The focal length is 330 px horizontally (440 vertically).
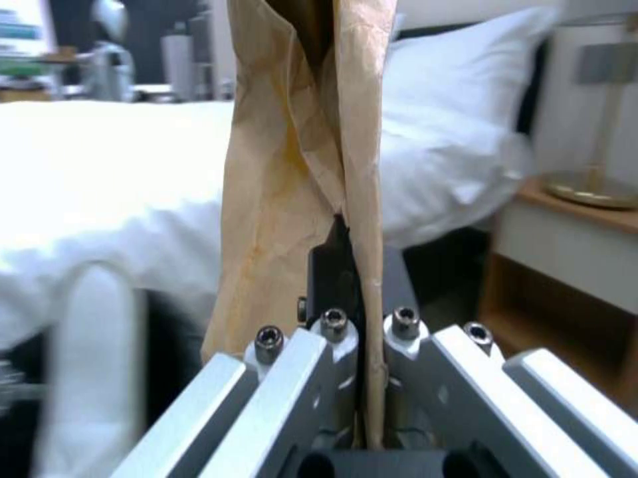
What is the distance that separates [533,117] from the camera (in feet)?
3.98

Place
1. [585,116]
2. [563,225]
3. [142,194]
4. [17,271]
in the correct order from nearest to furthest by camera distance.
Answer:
[17,271] → [142,194] → [563,225] → [585,116]

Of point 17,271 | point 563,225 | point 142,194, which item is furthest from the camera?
point 563,225

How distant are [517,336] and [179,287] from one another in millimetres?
1051

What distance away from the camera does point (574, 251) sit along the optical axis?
2.760 feet

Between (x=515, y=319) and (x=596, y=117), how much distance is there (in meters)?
0.58

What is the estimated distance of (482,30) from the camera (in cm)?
120.6

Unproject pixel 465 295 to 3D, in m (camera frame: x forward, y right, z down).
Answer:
(1.339, 0.599, 0.180)

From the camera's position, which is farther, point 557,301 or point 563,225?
point 557,301

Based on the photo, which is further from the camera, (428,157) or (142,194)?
(428,157)

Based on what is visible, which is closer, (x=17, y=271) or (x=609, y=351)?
(x=17, y=271)

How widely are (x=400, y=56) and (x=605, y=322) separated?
1.11 meters

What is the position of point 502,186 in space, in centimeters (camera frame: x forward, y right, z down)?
(89.7, 50.5, -10.6)

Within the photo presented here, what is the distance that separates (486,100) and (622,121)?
401 mm

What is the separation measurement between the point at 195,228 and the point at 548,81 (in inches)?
51.08

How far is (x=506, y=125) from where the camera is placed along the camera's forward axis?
1.11m

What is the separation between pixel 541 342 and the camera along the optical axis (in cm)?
104.2

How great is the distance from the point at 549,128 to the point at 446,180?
0.64 metres

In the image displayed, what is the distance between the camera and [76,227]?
452mm

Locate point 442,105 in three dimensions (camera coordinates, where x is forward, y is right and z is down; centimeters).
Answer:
(117.9, 44.5, -36.1)

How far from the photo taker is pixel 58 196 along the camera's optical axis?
48.5 centimetres

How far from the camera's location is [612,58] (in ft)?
3.40

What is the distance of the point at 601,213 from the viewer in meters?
0.80
